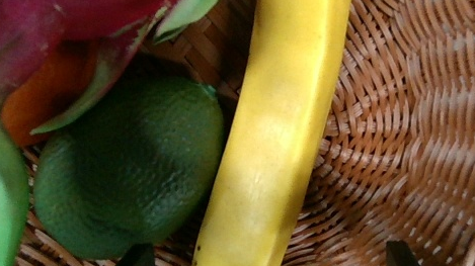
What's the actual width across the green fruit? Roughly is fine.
5 centimeters.
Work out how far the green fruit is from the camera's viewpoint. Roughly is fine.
14 centimeters.
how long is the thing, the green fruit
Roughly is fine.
8 centimeters.
